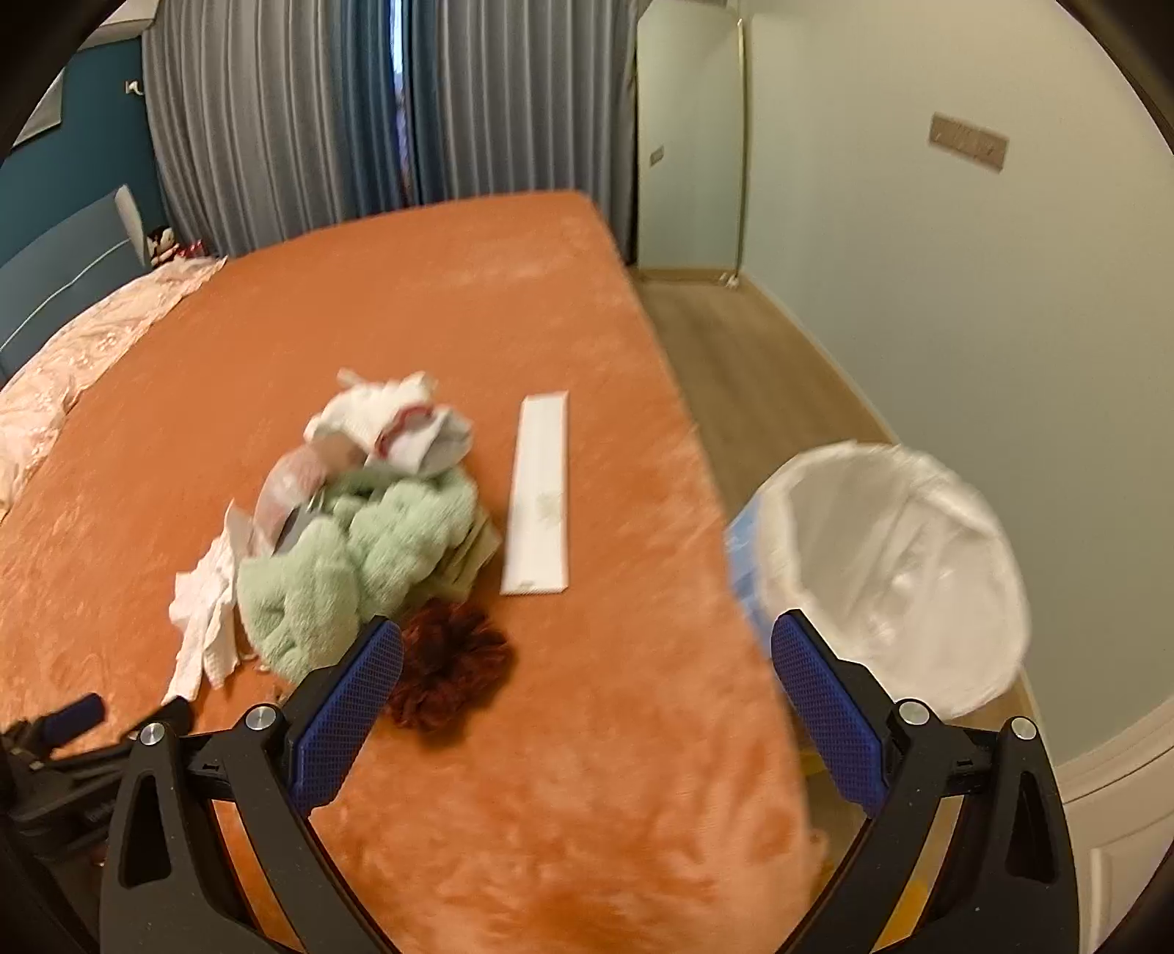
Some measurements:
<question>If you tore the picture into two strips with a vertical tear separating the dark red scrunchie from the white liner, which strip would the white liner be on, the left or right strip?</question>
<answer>right</answer>
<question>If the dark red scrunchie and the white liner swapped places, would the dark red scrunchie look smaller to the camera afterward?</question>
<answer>yes</answer>
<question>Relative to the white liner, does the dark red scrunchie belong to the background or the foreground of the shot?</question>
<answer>the foreground</answer>
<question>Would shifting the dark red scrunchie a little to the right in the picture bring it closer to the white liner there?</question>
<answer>yes</answer>
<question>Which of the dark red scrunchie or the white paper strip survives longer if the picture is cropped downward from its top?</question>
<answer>the dark red scrunchie</answer>
